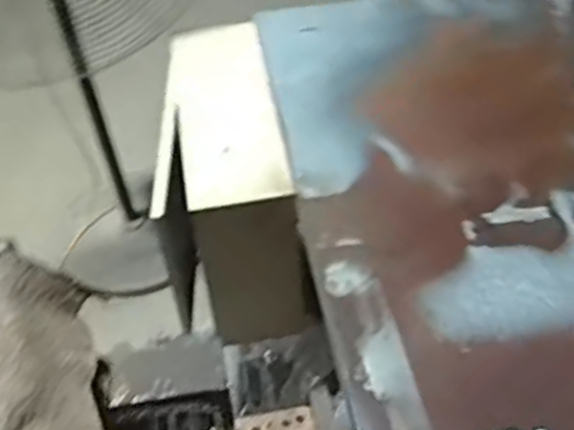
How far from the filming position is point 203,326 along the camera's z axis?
143.2 centimetres

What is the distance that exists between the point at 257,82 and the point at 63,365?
0.80m

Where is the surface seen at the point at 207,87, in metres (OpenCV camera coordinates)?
(-0.147, -0.235, 1.367)

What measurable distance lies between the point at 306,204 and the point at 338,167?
84 mm

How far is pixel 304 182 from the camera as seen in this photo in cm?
115.9

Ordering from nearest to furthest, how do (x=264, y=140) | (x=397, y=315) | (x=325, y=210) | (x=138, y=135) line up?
1. (x=397, y=315)
2. (x=325, y=210)
3. (x=264, y=140)
4. (x=138, y=135)

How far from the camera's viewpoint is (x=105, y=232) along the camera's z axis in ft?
6.74

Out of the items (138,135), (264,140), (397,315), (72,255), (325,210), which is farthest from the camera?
(72,255)

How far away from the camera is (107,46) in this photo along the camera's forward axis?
5.296ft

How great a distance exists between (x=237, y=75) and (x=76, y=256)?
0.92 meters

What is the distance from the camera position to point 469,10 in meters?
1.55

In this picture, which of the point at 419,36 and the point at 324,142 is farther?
the point at 419,36

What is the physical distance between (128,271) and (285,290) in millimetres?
690

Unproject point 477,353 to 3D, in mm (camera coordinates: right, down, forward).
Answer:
(245, 177, 957)

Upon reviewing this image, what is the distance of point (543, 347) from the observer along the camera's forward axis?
0.95 metres

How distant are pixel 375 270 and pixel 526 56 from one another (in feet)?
1.87

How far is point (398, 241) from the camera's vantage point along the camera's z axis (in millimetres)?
1080

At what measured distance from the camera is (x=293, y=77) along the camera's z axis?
4.493 ft

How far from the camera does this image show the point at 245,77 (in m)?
1.42

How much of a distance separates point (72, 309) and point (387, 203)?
20.57 inches

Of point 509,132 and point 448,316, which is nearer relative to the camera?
point 448,316

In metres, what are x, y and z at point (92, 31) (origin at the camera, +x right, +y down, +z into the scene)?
(-0.415, -0.393, 1.589)

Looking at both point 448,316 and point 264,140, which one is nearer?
point 448,316
